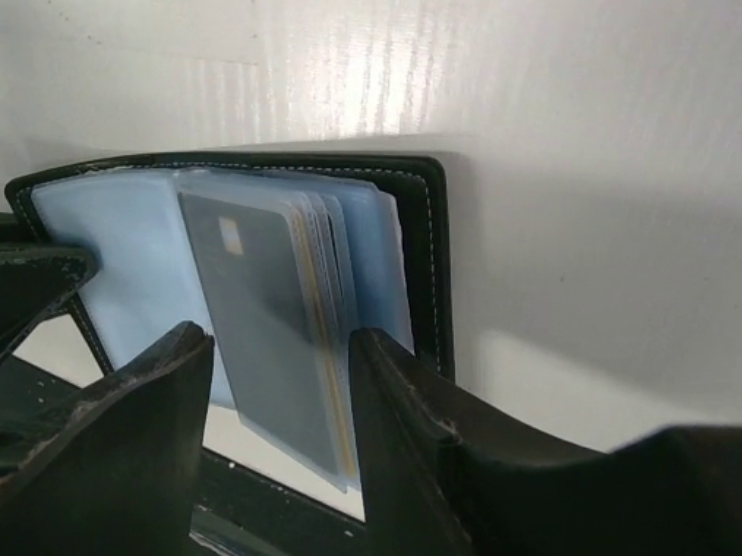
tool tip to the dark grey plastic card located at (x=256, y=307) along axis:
1.6 cm
